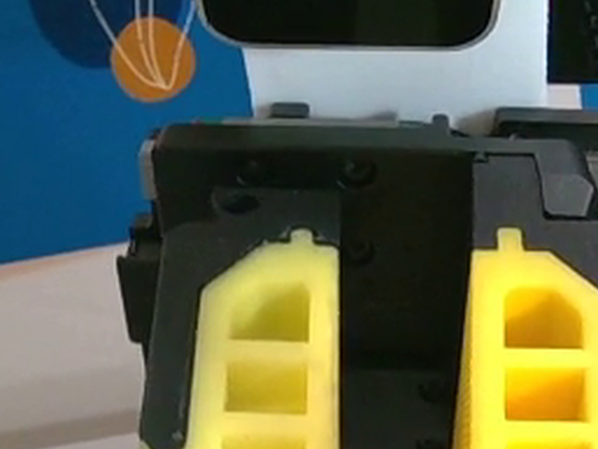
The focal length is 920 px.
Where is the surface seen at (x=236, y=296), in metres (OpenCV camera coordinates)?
(-0.008, 0.010, 0.125)

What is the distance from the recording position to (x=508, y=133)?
156 mm

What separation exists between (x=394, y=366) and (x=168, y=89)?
1.836 ft

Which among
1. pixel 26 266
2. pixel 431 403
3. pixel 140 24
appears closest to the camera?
pixel 431 403

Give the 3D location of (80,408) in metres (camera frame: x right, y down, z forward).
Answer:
(-0.182, 0.154, 0.765)

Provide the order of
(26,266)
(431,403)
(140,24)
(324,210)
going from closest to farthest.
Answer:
1. (324,210)
2. (431,403)
3. (140,24)
4. (26,266)

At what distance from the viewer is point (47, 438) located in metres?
0.775

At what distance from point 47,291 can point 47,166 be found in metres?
0.101

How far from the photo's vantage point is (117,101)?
70.2cm

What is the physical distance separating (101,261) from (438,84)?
606 millimetres

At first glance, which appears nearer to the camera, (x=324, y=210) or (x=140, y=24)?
(x=324, y=210)

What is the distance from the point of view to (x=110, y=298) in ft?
2.440

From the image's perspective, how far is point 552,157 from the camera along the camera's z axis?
0.143m

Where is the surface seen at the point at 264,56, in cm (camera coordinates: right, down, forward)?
(-0.6, -2.8, 15.7)

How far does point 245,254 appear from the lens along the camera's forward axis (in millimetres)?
131

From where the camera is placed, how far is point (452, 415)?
0.166 metres

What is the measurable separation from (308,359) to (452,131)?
0.060 metres

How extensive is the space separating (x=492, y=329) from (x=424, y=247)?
34 millimetres

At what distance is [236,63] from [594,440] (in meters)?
0.607

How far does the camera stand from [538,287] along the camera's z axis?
12.5cm

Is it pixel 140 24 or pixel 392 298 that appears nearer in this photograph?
pixel 392 298

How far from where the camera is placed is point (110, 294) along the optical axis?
0.742 metres

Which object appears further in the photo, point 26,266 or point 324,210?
point 26,266
